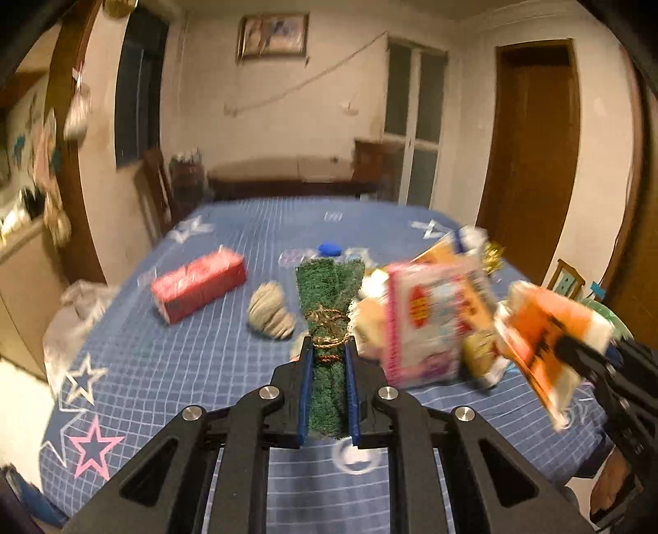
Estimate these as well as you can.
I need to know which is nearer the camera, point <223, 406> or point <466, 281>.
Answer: point <223, 406>
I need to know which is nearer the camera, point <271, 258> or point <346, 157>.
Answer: point <271, 258>
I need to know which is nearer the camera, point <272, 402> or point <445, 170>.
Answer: point <272, 402>
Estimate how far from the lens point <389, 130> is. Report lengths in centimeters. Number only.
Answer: 215.3
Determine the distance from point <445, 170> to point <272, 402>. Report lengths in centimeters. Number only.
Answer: 290.4
